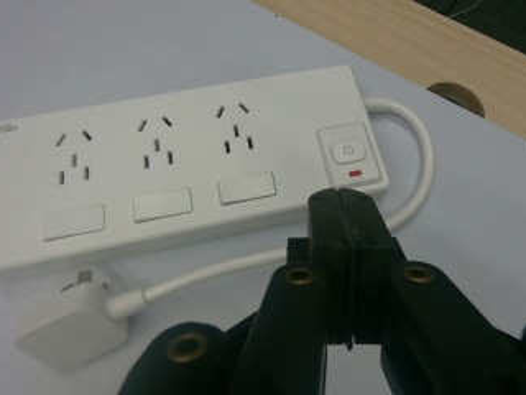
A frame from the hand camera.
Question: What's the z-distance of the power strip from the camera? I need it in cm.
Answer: 19.0

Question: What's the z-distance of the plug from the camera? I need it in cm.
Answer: 15.7

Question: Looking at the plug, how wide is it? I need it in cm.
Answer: 3.9

